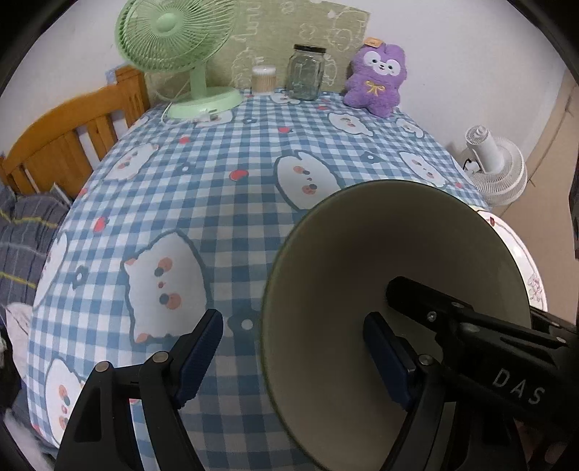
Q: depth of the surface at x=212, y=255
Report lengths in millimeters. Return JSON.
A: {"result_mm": 186}
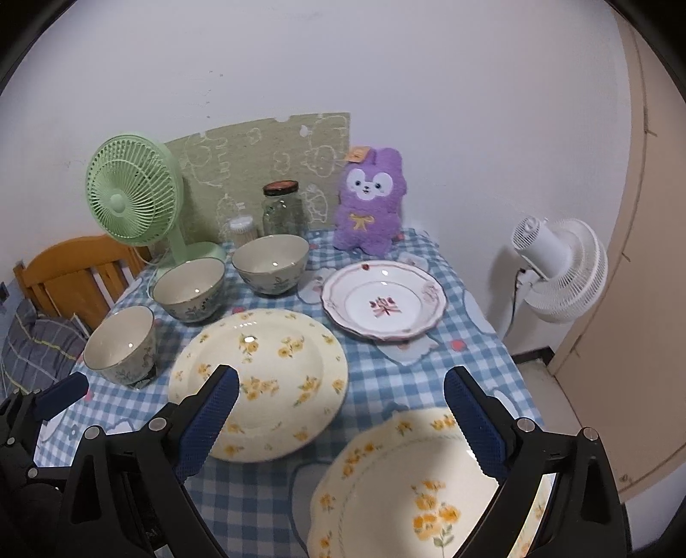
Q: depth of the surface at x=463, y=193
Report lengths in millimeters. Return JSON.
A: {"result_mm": 578}
